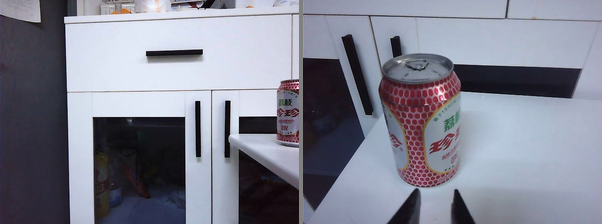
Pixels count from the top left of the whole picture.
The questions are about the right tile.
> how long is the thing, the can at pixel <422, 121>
123 mm
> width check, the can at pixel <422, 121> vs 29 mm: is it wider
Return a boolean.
True
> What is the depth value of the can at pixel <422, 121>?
155 mm
